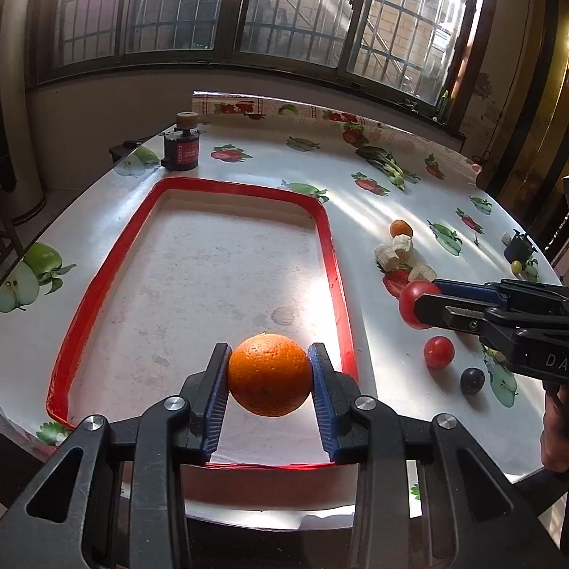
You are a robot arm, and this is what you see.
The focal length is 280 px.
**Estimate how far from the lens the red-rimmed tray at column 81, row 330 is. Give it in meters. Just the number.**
0.170

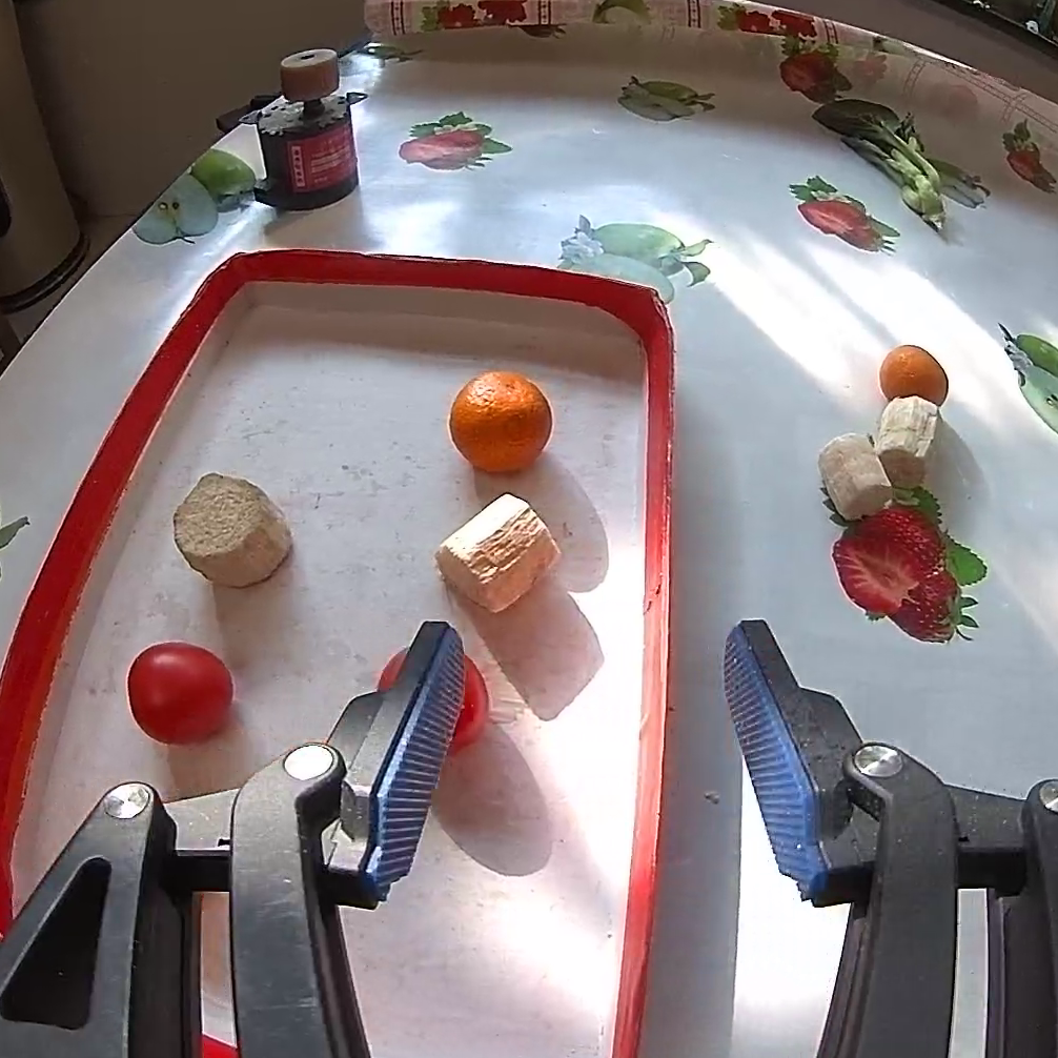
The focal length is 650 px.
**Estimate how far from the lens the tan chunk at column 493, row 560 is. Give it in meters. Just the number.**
0.190

